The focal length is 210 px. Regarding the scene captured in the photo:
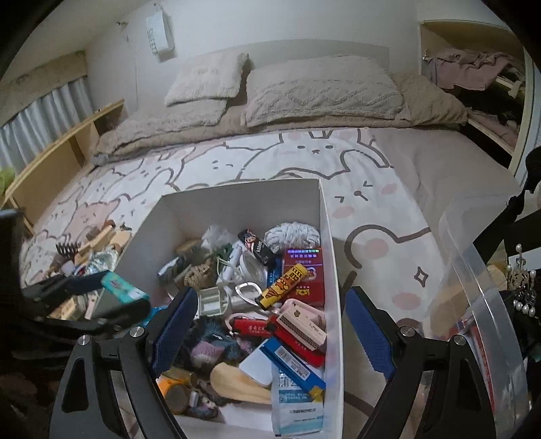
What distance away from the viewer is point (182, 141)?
0.78 meters

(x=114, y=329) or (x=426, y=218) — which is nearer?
(x=114, y=329)

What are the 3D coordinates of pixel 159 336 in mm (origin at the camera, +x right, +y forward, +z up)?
(-47, 70, -44)

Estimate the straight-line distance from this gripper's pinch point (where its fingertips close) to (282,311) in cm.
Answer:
11.6

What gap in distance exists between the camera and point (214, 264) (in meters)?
0.30

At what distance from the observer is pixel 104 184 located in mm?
686

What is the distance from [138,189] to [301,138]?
0.58 metres

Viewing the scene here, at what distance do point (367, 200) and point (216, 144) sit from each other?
580 millimetres

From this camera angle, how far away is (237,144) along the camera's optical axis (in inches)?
26.90

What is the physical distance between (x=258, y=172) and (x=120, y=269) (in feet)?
1.32

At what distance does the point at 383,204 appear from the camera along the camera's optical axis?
14.81 inches

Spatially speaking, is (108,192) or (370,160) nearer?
(370,160)

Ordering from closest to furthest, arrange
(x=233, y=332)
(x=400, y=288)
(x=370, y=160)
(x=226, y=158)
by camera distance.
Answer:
1. (x=233, y=332)
2. (x=400, y=288)
3. (x=370, y=160)
4. (x=226, y=158)

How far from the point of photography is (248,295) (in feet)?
0.87

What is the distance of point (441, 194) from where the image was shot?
364mm

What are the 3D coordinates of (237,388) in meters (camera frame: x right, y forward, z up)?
(-0.036, 0.169, -0.161)

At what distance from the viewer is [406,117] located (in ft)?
1.99

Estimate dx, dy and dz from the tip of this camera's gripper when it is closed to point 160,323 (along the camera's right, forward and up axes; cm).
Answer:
(-5.2, -5.1, -0.5)

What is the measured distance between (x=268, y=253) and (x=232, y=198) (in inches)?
3.92

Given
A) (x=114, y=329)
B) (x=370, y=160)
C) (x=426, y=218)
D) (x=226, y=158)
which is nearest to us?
(x=114, y=329)

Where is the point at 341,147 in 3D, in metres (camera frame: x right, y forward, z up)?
(0.207, 0.565, 0.255)

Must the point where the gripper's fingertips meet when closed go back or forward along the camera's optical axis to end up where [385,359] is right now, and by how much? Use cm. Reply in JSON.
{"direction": "back", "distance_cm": 6.5}

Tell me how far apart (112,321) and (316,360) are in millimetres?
200

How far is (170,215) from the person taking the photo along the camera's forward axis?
337 mm

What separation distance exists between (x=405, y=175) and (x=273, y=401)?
52.0 centimetres

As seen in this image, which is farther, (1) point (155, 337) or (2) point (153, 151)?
(2) point (153, 151)

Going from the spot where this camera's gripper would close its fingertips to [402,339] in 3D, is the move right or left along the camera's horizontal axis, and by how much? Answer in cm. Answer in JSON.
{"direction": "right", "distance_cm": 5.3}
